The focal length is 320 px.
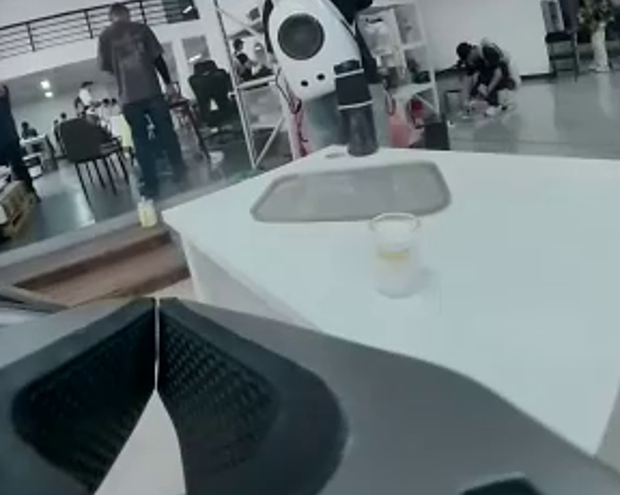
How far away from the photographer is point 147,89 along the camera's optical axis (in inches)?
82.49

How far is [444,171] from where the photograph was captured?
0.724 metres

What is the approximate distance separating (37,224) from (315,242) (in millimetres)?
2714

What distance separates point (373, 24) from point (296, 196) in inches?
95.63

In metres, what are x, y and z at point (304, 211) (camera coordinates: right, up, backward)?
(-0.009, 0.067, -0.654)

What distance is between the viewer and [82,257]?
1.808 metres

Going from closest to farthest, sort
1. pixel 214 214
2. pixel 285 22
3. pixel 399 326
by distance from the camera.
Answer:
pixel 399 326 < pixel 214 214 < pixel 285 22

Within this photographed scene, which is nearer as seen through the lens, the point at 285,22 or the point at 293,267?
the point at 293,267

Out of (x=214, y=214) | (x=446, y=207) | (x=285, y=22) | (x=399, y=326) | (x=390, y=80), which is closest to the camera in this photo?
(x=399, y=326)

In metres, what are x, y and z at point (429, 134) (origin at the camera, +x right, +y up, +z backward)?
(1.194, 1.000, -3.205)

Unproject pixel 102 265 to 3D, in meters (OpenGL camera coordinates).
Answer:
(-1.291, -0.191, -1.861)

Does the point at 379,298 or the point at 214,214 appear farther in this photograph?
the point at 214,214

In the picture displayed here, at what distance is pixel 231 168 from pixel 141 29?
149.1 cm

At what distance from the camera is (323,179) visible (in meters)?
0.790

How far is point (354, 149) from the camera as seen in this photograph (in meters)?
0.919

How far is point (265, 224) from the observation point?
2.081ft

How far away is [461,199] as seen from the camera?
1.977 feet

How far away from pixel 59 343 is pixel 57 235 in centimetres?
253.2

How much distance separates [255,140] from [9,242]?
7.185 ft

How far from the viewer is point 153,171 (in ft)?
8.022

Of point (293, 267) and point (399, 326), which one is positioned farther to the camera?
point (293, 267)

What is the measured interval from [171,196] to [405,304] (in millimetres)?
2317

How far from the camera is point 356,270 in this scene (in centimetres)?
47.6
